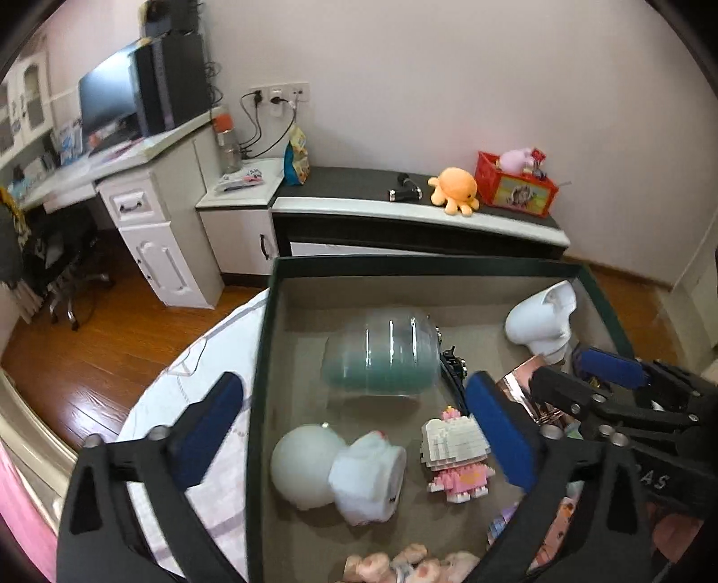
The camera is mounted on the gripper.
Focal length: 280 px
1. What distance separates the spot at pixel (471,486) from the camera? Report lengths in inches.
4.6 in
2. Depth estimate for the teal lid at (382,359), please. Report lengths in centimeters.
13.8 cm
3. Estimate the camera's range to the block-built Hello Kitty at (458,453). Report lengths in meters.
0.124 m
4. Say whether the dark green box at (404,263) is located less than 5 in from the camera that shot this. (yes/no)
No
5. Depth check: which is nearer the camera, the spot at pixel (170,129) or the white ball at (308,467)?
The white ball at (308,467)
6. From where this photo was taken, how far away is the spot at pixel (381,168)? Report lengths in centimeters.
110.5 cm
